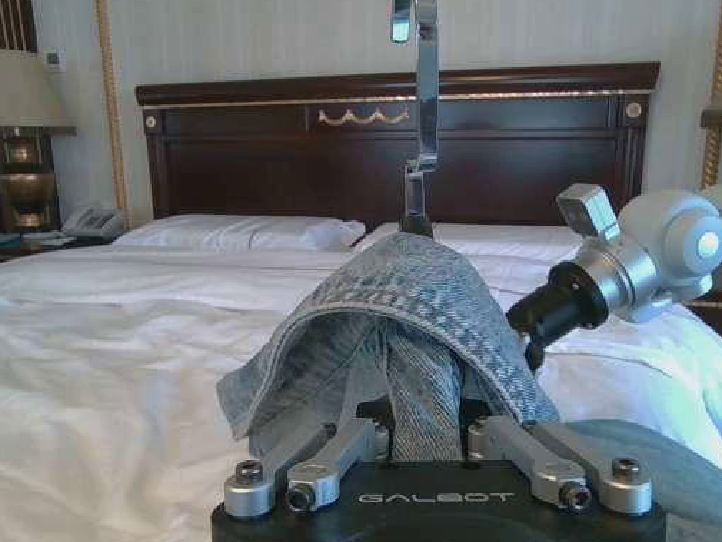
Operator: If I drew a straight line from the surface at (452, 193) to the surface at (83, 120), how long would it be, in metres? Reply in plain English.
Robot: Taking depth into account, the surface at (452, 193) and the surface at (83, 120) are 1.70 m apart.
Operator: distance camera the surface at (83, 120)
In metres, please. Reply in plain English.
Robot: Seen from the camera, the surface at (83, 120) lies at a depth of 2.57 m.
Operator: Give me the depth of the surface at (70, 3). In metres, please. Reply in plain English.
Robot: The z-distance from the camera to the surface at (70, 3) is 2.47 m.
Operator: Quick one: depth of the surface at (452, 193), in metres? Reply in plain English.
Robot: The camera sees the surface at (452, 193) at a depth of 2.03 m.
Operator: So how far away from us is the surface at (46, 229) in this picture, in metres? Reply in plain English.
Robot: Looking through the camera, the surface at (46, 229) is about 2.48 m away.
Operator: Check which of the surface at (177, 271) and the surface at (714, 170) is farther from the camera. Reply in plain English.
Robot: As for the surface at (177, 271) and the surface at (714, 170), the farther away is the surface at (714, 170).
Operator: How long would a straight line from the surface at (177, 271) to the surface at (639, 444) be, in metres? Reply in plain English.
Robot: Measured in 3D, the distance from the surface at (177, 271) to the surface at (639, 444) is 1.04 m.
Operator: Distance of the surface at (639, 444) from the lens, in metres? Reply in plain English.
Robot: Measured from the camera, the surface at (639, 444) is 0.57 m away.
